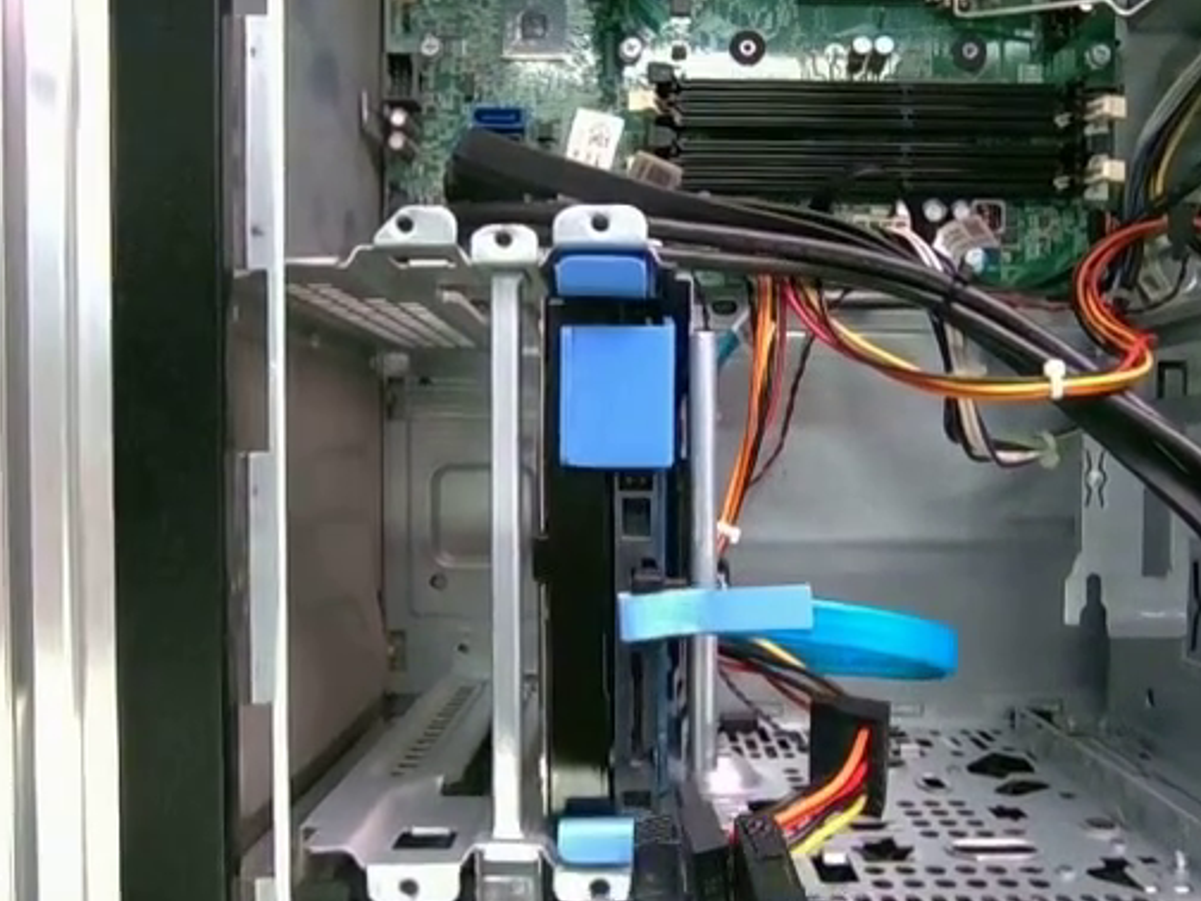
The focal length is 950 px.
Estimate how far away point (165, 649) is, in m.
0.159
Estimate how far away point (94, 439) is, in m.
0.332
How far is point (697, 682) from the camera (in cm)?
18.8
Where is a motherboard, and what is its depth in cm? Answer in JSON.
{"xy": [773, 48], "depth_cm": 31.4}
